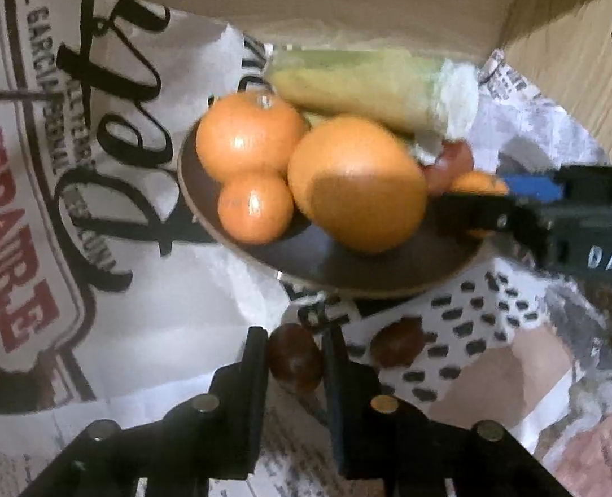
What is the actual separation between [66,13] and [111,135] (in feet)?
0.301

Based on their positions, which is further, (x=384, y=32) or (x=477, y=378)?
(x=384, y=32)

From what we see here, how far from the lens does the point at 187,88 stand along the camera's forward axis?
0.232m

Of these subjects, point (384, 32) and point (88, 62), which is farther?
point (384, 32)

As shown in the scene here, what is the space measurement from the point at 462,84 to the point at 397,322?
0.350 ft

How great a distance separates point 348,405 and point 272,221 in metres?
0.089

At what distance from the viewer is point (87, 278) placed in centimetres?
15.0

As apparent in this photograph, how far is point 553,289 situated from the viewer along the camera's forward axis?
0.619ft

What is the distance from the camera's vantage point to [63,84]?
0.144 meters

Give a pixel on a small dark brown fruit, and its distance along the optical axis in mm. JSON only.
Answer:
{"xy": [294, 358], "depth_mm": 113}

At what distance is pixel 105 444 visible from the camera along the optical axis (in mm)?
59

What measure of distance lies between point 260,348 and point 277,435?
0.045 metres

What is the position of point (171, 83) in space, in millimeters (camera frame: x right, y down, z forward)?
(-97, -121, 220)

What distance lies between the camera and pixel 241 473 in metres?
0.064

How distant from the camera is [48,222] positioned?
164mm

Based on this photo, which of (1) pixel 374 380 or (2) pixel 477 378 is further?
(2) pixel 477 378

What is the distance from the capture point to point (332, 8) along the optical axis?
0.918 ft

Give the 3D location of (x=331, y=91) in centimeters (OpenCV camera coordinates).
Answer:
(1.2, -7.4, 15.2)
